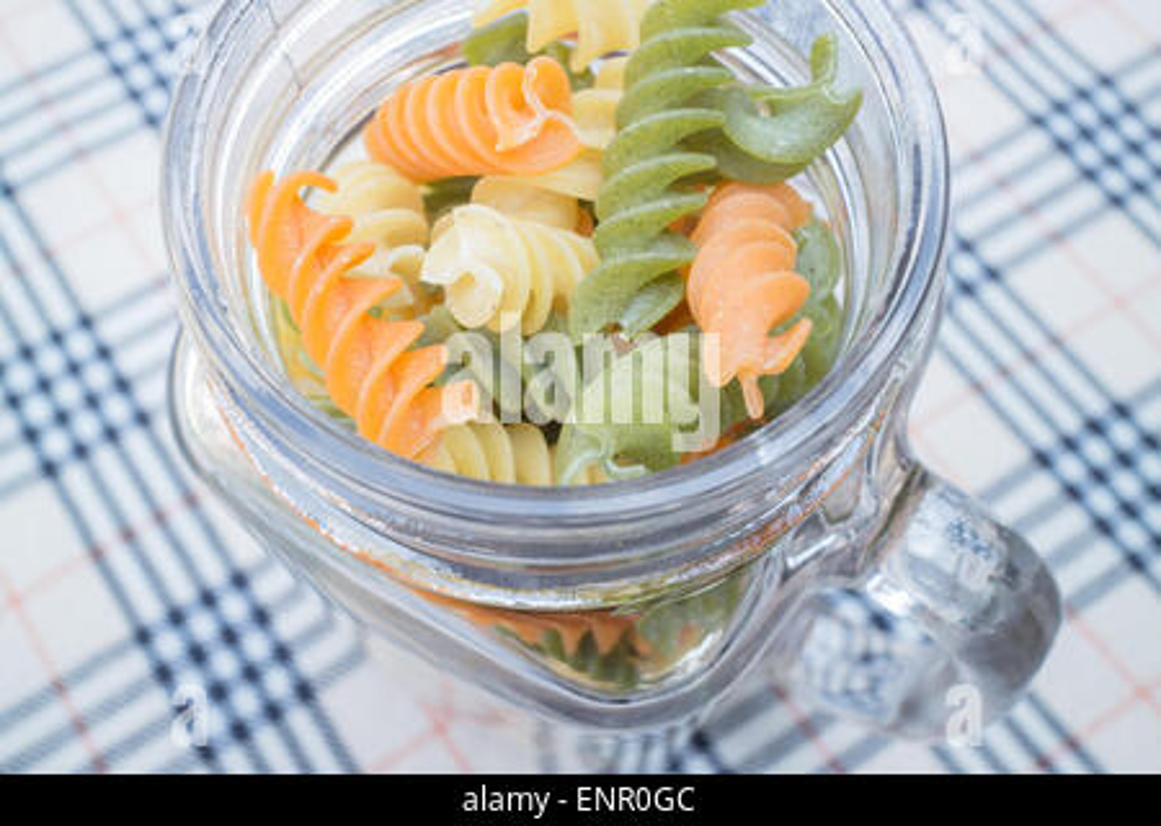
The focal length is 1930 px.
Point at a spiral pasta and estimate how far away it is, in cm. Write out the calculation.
Location: (349, 321)
Opposite edges: (256, 179), (432, 445)
Apparent size = sqrt((432 - 256)**2 + (445 - 179)**2) = 319 px
True size ~ 2.9 cm
Depth = focal length * true size / apparent size = 1930 * 2.9 / 319 = 17.5 cm
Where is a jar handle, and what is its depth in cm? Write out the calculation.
Location: (927, 620)
Opposite edges: (816, 705), (1028, 545)
Apparent size = sqrt((1028 - 816)**2 + (705 - 545)**2) = 266 px
True size ~ 2.9 cm
Depth = focal length * true size / apparent size = 1930 * 2.9 / 266 = 21.0 cm
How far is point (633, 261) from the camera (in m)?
0.175
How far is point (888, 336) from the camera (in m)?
0.169
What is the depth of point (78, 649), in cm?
23.8
